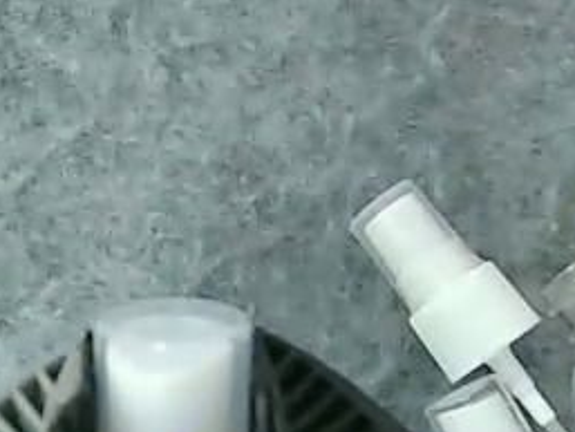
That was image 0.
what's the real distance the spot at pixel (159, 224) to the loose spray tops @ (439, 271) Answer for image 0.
6.6 cm
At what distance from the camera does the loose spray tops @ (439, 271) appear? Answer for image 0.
21.9 cm
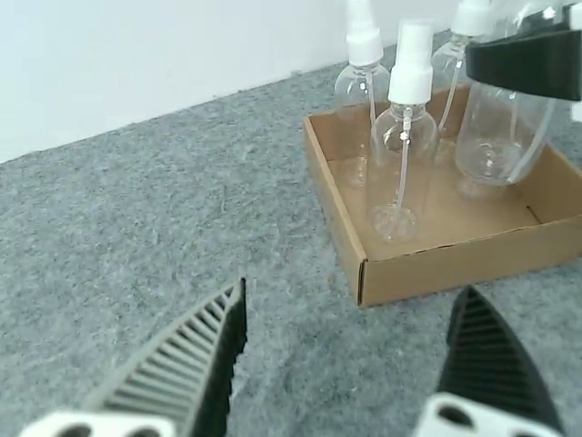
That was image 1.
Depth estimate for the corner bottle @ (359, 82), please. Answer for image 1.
28.0 cm
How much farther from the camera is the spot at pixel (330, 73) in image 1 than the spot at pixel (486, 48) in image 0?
21.6 cm
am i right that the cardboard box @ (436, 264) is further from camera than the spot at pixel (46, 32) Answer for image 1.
No
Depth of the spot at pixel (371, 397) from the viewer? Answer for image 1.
22.7 cm
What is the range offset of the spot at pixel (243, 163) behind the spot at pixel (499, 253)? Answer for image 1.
13.4 cm
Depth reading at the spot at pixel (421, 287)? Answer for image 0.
22.0 cm
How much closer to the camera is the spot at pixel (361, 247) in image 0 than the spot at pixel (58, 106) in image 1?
17.8 cm
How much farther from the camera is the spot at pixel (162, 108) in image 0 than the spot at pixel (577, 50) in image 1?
11.5 cm
